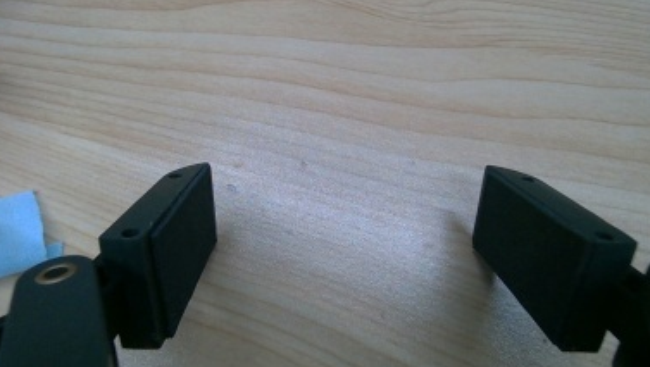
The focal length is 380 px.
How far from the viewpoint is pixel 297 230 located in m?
0.10

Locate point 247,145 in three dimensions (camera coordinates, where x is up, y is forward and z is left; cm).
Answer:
(1.2, 11.4, 2.4)

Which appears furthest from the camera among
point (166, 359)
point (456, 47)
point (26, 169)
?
point (456, 47)

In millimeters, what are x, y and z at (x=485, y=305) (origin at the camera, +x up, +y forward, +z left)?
(-31, 95, -40)

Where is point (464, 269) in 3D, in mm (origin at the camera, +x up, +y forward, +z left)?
(-22, 99, -36)

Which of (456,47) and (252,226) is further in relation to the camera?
(456,47)

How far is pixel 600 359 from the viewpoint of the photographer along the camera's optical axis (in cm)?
8.3

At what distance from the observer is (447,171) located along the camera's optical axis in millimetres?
112

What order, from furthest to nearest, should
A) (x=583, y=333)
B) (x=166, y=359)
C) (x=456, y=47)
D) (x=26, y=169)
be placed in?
1. (x=456, y=47)
2. (x=26, y=169)
3. (x=166, y=359)
4. (x=583, y=333)

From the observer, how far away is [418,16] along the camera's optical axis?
143 mm

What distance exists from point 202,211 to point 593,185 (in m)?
0.11

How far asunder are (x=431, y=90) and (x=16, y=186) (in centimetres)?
13.2

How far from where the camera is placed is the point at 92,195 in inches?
4.14

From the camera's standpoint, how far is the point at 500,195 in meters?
0.08

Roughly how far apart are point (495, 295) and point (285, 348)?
54 millimetres

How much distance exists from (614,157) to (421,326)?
82mm

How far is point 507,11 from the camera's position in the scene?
146mm

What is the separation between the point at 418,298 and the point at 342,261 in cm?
2.1

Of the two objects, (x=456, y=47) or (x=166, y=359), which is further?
(x=456, y=47)

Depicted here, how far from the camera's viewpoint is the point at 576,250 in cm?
6.2

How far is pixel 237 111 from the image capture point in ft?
0.39

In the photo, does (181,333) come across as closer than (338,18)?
Yes

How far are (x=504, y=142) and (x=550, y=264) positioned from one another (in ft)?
0.19
